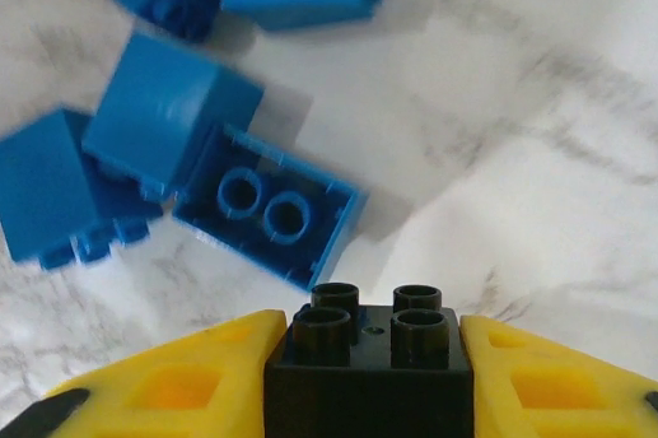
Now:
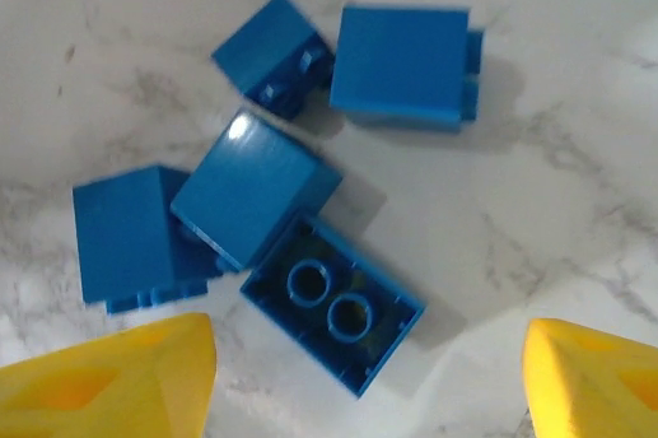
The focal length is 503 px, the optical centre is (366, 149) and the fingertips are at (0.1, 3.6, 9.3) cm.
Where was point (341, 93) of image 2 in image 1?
out of view
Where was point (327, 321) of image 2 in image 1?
[264, 226]
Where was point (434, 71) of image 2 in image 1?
out of view
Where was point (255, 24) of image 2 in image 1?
out of view
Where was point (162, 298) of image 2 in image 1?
[94, 240]
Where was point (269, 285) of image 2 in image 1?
[201, 206]
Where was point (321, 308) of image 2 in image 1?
[256, 215]
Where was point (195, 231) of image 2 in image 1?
[110, 162]
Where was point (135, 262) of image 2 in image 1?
[57, 209]
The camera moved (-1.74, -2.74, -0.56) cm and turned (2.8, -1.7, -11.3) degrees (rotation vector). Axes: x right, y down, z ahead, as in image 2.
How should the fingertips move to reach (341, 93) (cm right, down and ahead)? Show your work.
In image 1: out of view, so can't triangulate
Estimated depth ~ 14.8 cm
Right of the camera = (x - centre x) * depth / focal length = (341 - 366) * 14.8 / 503 = -0.7 cm
Down from the camera = (y - centre y) * depth / focal length = (93 - 149) * 14.8 / 503 = -1.6 cm
From the fingertips = (right, down, depth) - fingertips = (-0.7, -1.6, 14.8) - (0.1, 3.6, 9.3) = (-0.8, -5.2, 5.5) cm
Would the fingertips close on that exact spot? no
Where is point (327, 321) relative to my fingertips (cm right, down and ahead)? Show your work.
In image 1: (264, 226)
Lens distortion: small
With the camera's turn undone = (264, 226) rotated by (-2.8, 1.7, 11.3) degrees = (263, 231)
Shift in y = 231 - 321 = -90 px
Pixels from centre = 231 - 149 = 82 px
Depth = (focal length * move down - pixels from centre * move ahead) / shift = (503 * (-2.74) - 82 * (-0.56)) / (-90) = (-1378.22 - (-45.92)) / (-90) = -1332.3 / (-90) = 14.8 cm
Right of the camera = (x - centre x) * depth / focal length = (327 - 366) * 14.8 / 503 = -1.1 cm
Down from the camera = (y - centre y) * depth / focal length = (321 - 149) * 14.8 / 503 = 5.1 cm
From the fingertips = (right, down, depth) - fingertips = (-1.1, 5.1, 14.8) - (0.1, 3.6, 9.3) = (-1.2, 1.5, 5.5) cm
Would the fingertips close on that exact spot? no
